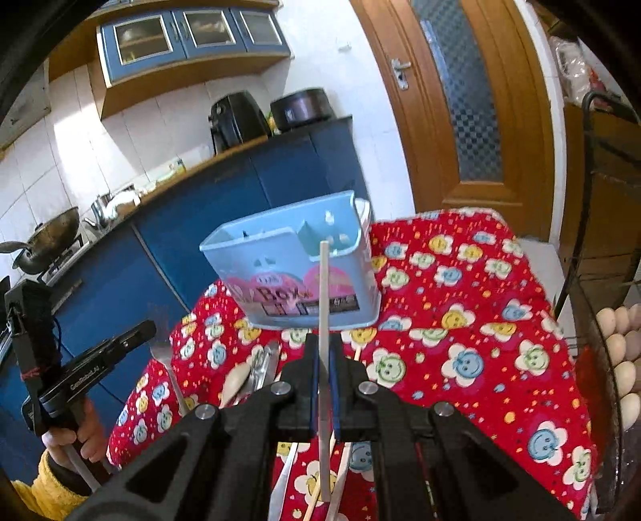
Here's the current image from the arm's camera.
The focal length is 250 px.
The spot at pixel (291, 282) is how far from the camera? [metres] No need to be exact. 0.26
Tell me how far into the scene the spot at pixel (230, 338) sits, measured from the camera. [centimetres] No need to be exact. 32
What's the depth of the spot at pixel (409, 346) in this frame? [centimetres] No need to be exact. 22
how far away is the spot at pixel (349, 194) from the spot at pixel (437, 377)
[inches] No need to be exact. 8
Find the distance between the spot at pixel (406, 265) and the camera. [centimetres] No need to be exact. 34
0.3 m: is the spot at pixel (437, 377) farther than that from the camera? no
